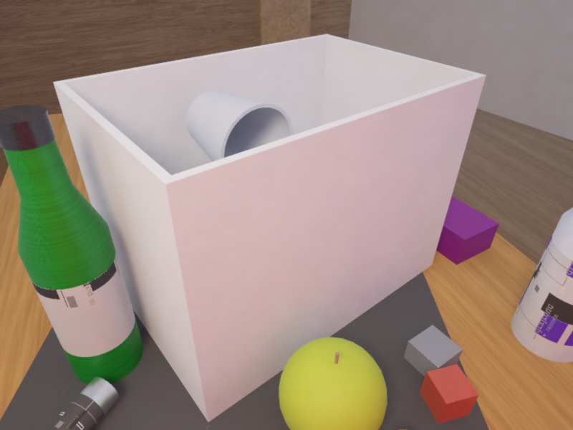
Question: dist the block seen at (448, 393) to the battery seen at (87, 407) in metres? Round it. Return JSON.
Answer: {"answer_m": 0.28}

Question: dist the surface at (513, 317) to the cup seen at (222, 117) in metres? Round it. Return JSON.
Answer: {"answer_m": 0.34}

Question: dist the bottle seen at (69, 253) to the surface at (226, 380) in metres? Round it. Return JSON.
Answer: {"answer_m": 0.15}

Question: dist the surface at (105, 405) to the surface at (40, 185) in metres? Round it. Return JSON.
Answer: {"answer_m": 0.18}

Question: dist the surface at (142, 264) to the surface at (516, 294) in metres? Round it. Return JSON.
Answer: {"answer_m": 0.39}

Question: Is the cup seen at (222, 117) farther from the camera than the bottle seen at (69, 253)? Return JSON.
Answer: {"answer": true}

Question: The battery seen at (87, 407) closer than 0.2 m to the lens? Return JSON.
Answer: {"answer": false}

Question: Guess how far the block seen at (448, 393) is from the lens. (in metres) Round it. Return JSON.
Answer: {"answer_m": 0.32}

